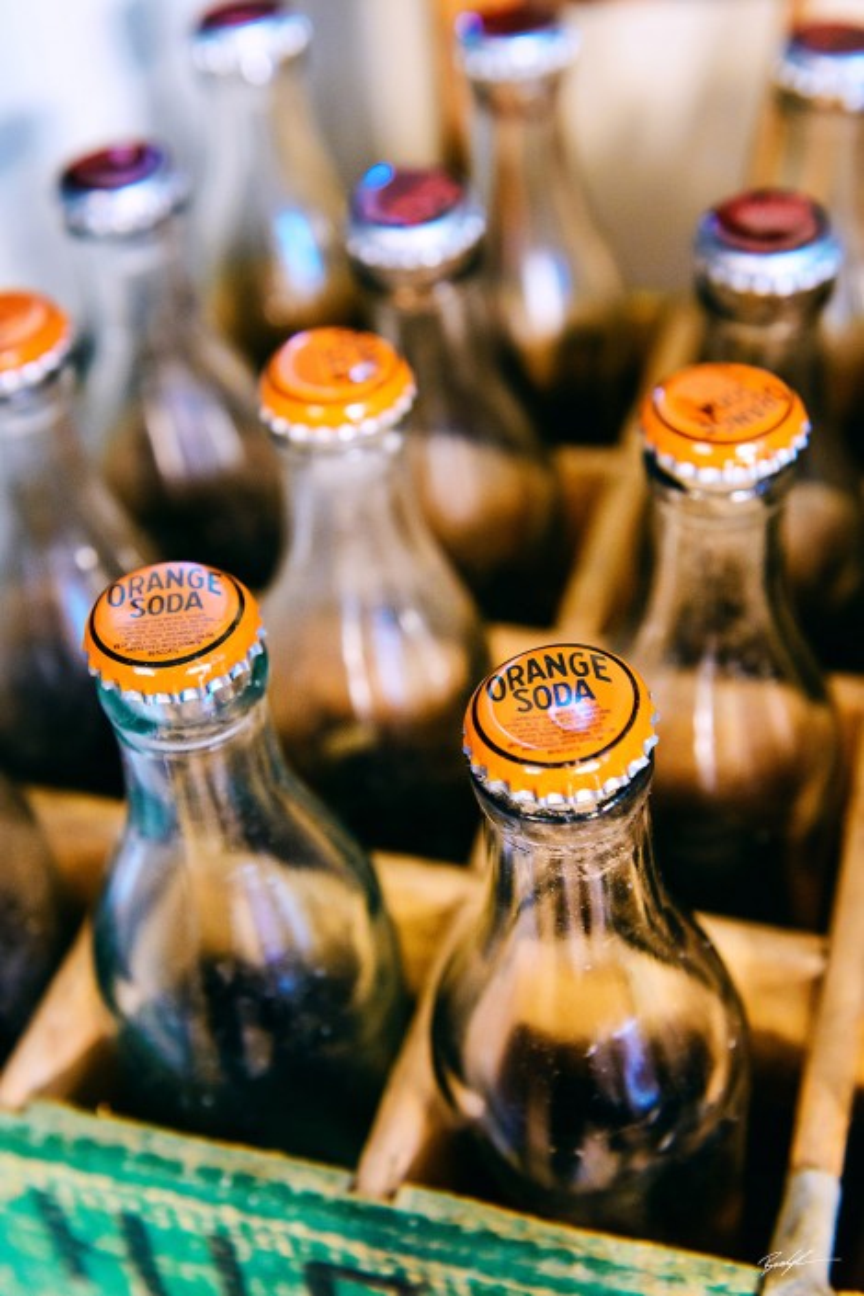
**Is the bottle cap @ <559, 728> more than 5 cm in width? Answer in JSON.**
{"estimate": false}

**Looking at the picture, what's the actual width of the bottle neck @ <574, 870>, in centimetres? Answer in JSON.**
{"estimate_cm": 2.8}

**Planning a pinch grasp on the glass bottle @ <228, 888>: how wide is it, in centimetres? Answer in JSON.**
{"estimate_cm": 5.4}

